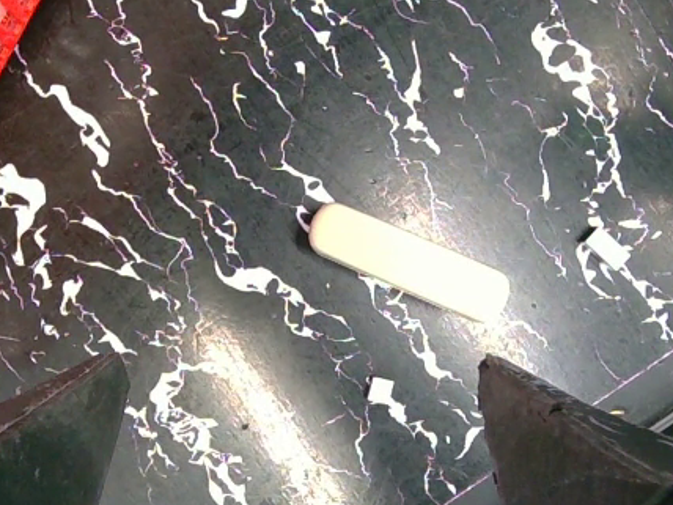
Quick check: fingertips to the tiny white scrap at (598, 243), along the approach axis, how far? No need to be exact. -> For the fingertips to be even with the tiny white scrap at (598, 243), the arm must advance 17 cm.
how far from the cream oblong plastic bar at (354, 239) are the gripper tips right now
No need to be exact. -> The straight-line distance between the gripper tips and the cream oblong plastic bar at (354, 239) is 17 cm.
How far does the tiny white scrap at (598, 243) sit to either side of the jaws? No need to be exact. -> Seen from the wrist camera, the tiny white scrap at (598, 243) is offset from the fingertips by 17 cm right.
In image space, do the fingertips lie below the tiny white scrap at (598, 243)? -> Yes.
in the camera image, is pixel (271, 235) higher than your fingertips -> Yes.
